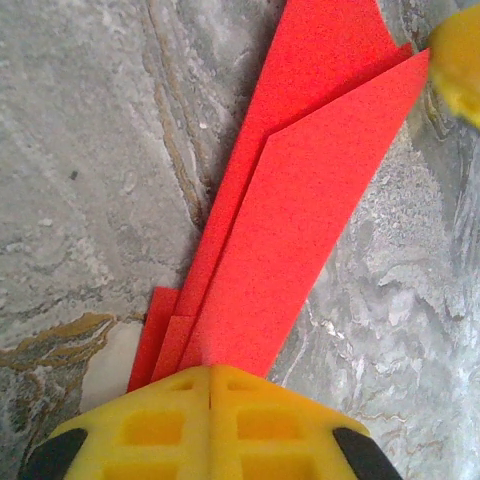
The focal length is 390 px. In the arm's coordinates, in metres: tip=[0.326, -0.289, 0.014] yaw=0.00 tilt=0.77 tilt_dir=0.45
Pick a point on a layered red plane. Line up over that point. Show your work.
Layered red plane: pixel (296, 210)
Where the gripper would land: (200, 384)
Gap right in the picture ~ 0.032 m
Gap up in the picture ~ 0.041 m
Picture right, in the arm's axes = (cos(yaw), sin(yaw)) = (cos(0.00), sin(0.00)) = (1.000, 0.000)
Picture up, in the arm's axes = (-sin(yaw), cos(yaw)) = (0.000, 1.000)
Move = gap right * picture right + gap up * picture up = 0.032 * (1.000, 0.000) + 0.041 * (0.000, 1.000) = (0.032, 0.041) m
Target = tip + move = (0.326, -0.289) + (0.032, 0.041) = (0.358, -0.248) m
Distance to move = sqrt(0.032**2 + 0.041**2) = 0.052 m
Lined up already (within 0.02 m)? 0.052 >= 0.02, so no
